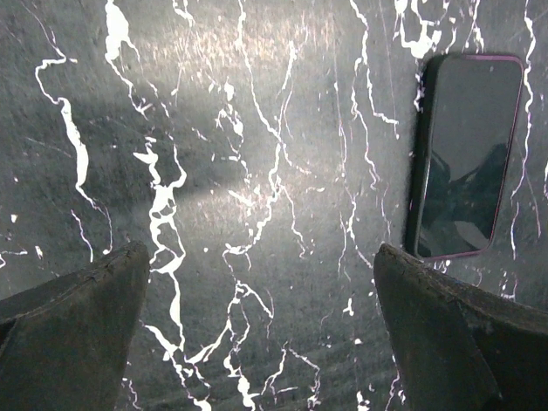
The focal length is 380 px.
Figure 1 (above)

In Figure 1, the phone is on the right.
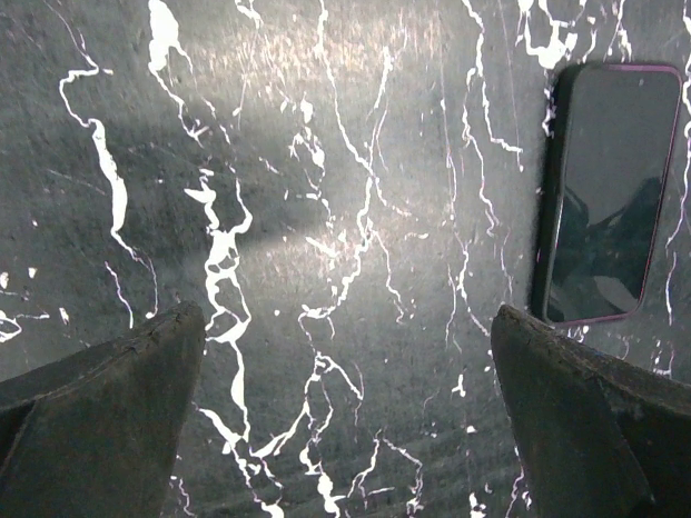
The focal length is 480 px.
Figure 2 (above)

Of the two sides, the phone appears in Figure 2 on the right.
